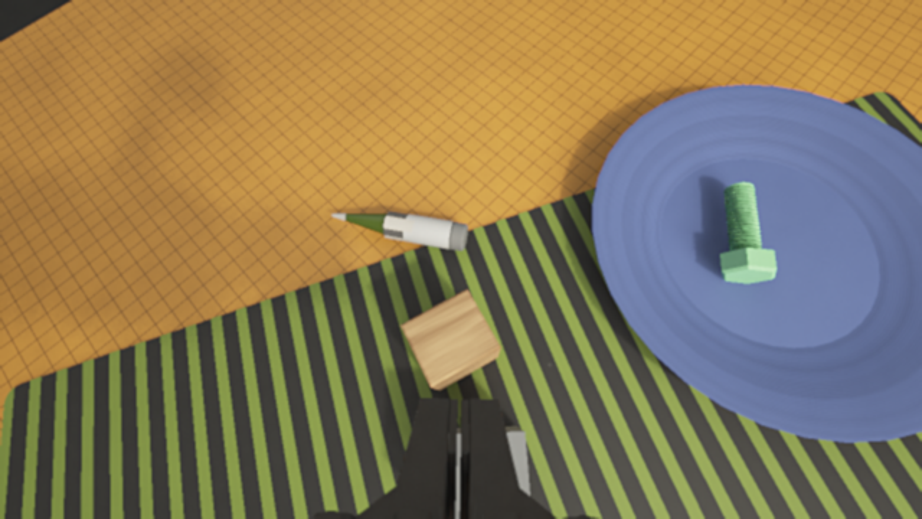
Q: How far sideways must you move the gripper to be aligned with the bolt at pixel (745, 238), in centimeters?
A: right: 17
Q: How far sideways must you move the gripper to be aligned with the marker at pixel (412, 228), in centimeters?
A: left: 3
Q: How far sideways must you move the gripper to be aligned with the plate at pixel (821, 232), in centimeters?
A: right: 23
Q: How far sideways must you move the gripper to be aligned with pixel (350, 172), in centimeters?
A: left: 8
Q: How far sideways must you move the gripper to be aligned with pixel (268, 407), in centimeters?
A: left: 11
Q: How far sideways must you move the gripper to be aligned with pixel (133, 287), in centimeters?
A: left: 22
